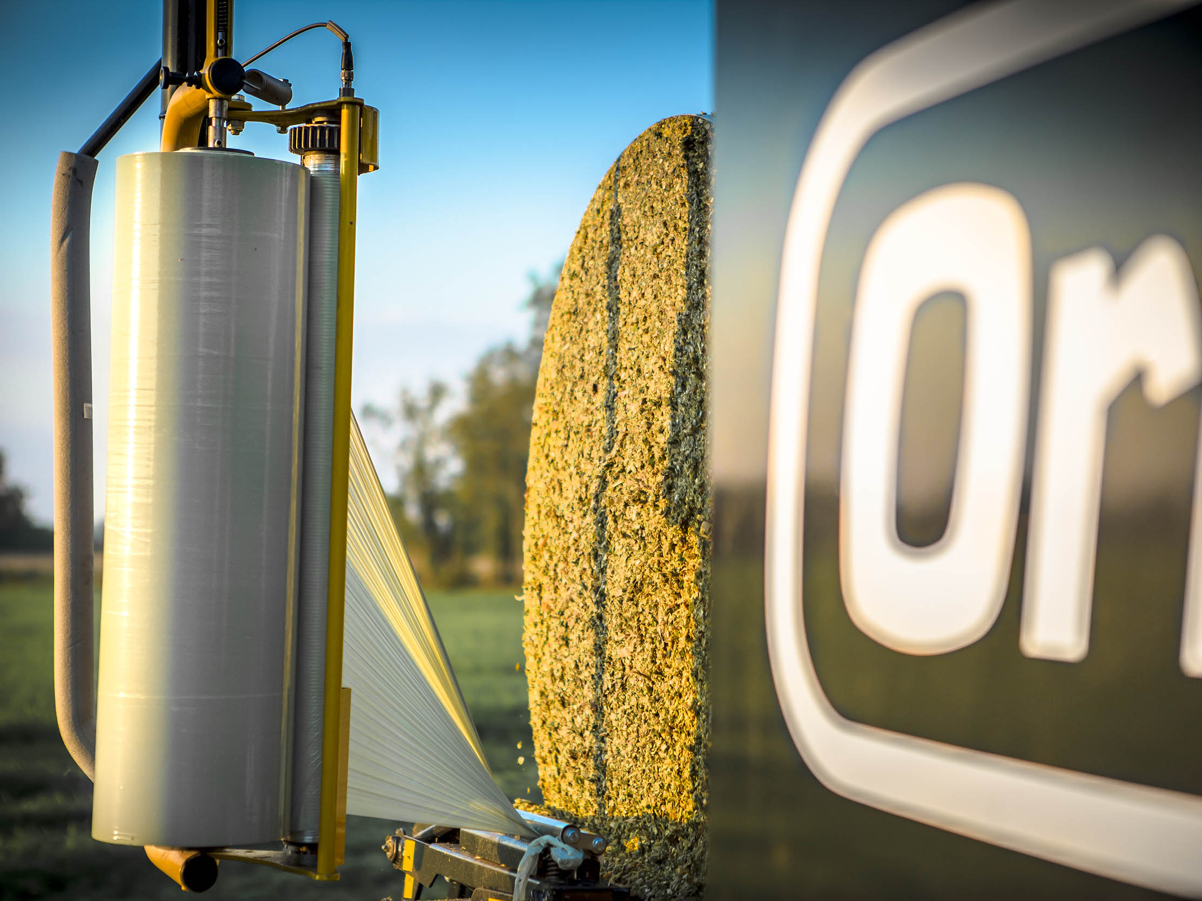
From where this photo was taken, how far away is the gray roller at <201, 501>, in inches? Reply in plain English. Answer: The gray roller at <201, 501> has a depth from the camera of 61.8 inches.
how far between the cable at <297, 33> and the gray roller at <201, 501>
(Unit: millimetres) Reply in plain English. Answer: The real-world distance between the cable at <297, 33> and the gray roller at <201, 501> is approximately 639 millimetres.
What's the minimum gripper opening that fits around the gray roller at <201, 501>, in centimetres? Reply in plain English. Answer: The span of the gray roller at <201, 501> from edge to edge is 19.5 centimetres.
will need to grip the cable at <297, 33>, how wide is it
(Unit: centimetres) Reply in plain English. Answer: A gripper closing on the cable at <297, 33> needs an opening of about 0.6 centimetres.
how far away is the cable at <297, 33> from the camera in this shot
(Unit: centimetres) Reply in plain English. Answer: The camera sees the cable at <297, 33> at a depth of 185.8 centimetres.
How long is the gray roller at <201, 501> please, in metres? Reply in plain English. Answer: In real life, the gray roller at <201, 501> is about 0.733 metres long.
